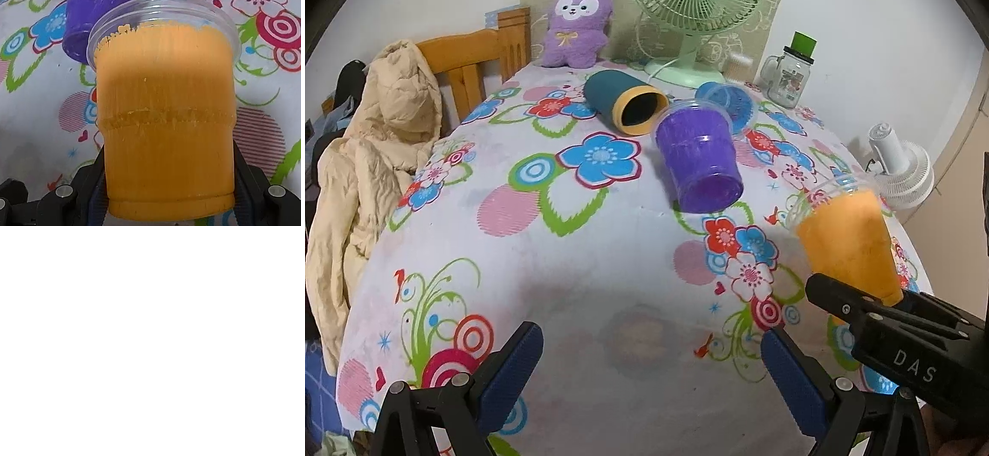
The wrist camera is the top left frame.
teleop here, will the orange cup at (165, 114) fit between the pads at 2cm open? Yes or no? No.
Please report the distance between the lens and the orange cup at (165, 114). ~8.0cm.
